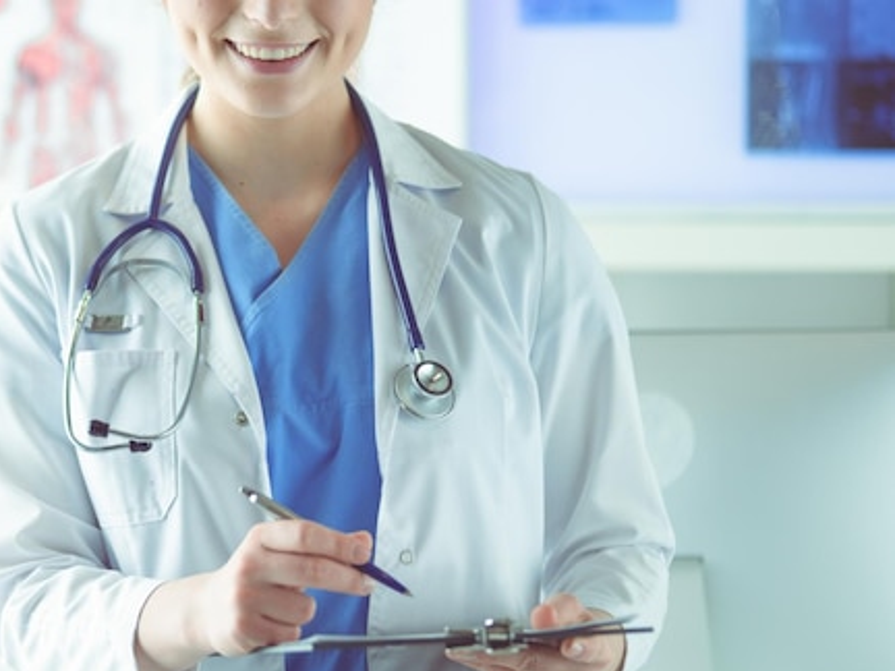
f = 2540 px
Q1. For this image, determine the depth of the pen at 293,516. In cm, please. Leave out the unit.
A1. 168.8

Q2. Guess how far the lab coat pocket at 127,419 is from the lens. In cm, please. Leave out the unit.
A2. 187.3

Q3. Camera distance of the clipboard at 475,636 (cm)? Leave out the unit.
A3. 169.4

